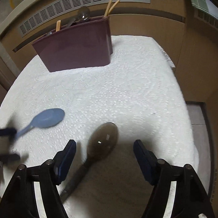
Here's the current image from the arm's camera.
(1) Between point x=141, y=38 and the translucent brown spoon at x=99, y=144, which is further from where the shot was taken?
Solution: point x=141, y=38
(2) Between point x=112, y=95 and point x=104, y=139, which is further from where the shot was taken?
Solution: point x=112, y=95
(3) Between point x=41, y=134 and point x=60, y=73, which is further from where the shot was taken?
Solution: point x=60, y=73
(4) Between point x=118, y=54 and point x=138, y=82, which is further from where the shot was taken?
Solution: point x=118, y=54
